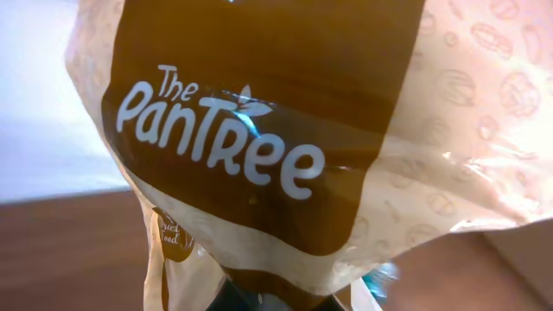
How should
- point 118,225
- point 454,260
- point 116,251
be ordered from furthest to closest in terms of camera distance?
1. point 454,260
2. point 118,225
3. point 116,251

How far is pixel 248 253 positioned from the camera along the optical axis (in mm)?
64

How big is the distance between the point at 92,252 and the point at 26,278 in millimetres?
86

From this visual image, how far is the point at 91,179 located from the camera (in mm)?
528

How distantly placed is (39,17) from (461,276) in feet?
3.24

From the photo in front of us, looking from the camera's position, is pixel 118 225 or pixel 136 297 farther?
pixel 118 225

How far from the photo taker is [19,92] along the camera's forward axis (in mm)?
365

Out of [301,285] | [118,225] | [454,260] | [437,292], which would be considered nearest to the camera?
[301,285]

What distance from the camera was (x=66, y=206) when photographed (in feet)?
1.67

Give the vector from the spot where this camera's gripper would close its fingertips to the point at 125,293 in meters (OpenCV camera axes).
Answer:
(-0.243, 0.187, 0.352)

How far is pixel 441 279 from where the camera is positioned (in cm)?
72.0

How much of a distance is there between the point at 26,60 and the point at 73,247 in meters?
0.30

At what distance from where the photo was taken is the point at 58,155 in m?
0.46

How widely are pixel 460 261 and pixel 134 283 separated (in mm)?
818

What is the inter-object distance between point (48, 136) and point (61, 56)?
0.467ft

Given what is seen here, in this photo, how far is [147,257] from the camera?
0.50 meters

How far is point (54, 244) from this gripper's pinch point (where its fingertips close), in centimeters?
52.8

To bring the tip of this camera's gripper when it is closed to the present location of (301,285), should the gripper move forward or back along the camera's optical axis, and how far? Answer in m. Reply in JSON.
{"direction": "back", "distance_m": 0.032}

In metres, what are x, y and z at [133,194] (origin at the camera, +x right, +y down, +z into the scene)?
(-0.295, 0.080, 0.574)

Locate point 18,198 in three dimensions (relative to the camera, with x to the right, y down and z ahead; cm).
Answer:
(-45.3, 7.4, 48.6)

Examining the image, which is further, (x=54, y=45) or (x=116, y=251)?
(x=116, y=251)

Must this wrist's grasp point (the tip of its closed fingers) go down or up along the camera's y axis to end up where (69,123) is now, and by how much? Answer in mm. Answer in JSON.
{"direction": "up", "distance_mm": 84}

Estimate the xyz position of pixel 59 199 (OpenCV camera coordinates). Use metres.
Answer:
(-0.402, 0.079, 0.512)

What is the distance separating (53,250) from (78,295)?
90 millimetres

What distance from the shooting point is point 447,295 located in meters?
0.68

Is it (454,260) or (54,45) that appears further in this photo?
(454,260)

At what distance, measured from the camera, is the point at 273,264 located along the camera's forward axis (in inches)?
2.52
